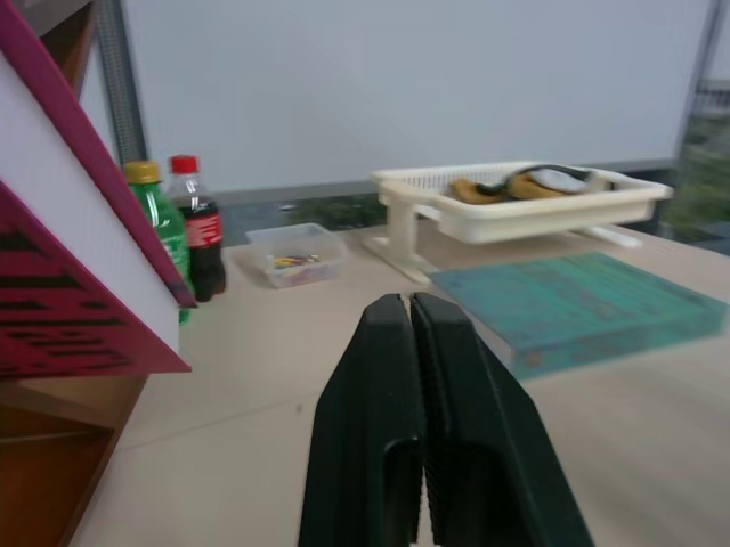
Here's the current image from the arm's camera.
Of the point at (112, 197) and the point at (696, 92), which lies nearer to the camera?
the point at (112, 197)
What depth does the camera see the point at (391, 308) at in millimetres?
83 mm
Distance between the point at (601, 262) and the point at (696, 92) please
Use millimetres.
901 mm
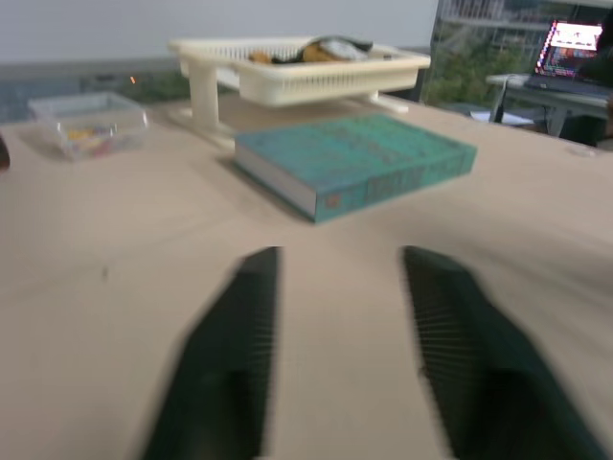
Of the point at (332, 205) and the point at (556, 33), which lies nearer to the camera?
the point at (332, 205)
What depth does the camera see the point at (181, 199) at in millimetres?
374 mm
Distance between the point at (556, 33) and the point at (332, 205) please
Use millimetres.
1391 mm
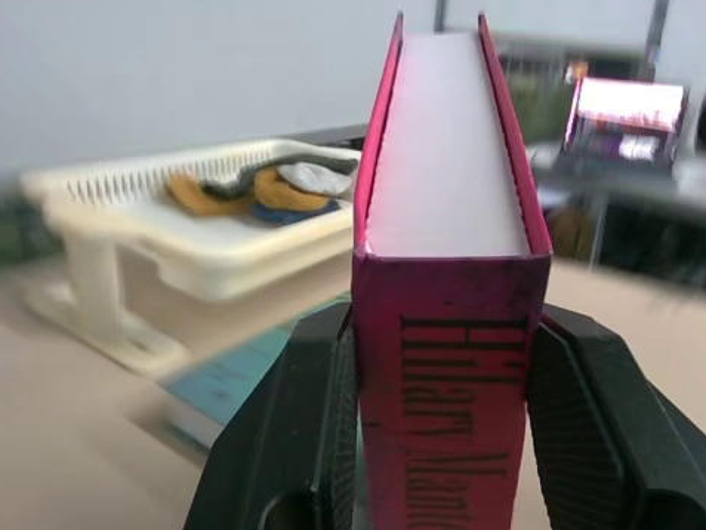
Of the point at (545, 255) and the point at (190, 425), which lies nearer to the camera?
the point at (545, 255)
What depth does the camera see the point at (505, 116) at in millimetres?
117 mm
Distance between the point at (181, 438) and the point at (175, 447) please
Use millimetres.
9 mm
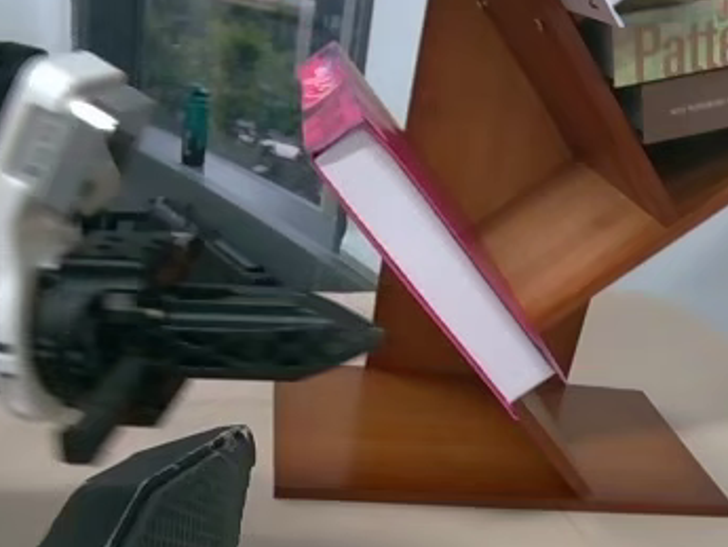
Of the point at (336, 351) and the point at (319, 474), which lies nearer to the camera?
the point at (336, 351)
What depth does the camera see the point at (575, 286) at in millimetres?
497 mm
Distance between the point at (178, 298) and the point at (273, 374) please
Use millimetres.
44 mm
